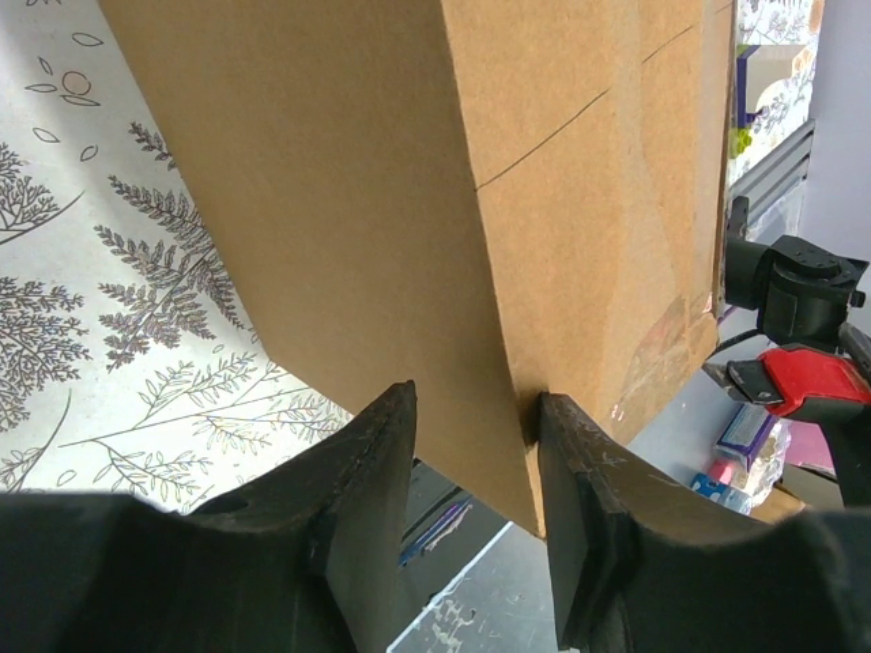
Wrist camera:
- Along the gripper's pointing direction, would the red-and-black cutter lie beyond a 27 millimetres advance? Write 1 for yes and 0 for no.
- 1
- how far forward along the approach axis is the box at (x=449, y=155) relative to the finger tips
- Something like 13 millimetres.
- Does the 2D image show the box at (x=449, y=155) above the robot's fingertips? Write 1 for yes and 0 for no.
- 1.
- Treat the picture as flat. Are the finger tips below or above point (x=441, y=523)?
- In the picture, the finger tips are above point (x=441, y=523).
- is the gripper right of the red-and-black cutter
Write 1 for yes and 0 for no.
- 0
